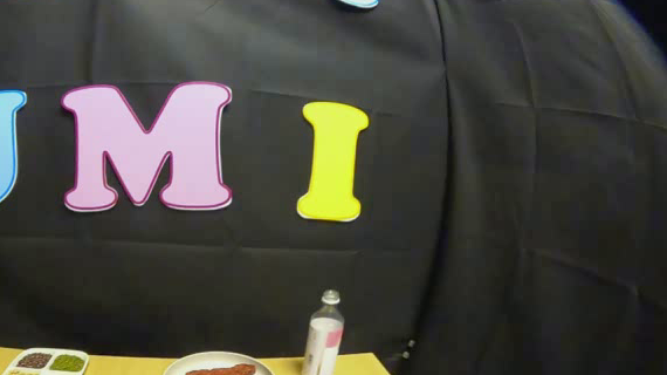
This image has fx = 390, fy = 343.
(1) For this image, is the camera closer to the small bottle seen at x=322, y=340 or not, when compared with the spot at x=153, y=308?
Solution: Yes.
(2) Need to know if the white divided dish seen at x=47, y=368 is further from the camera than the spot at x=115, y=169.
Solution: No.
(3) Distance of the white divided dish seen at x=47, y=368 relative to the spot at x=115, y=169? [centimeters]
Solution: 49.2
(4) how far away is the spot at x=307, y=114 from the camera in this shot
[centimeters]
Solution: 87.9
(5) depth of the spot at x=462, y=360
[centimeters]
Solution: 89.0
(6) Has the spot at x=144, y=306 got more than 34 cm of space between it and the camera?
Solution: Yes.
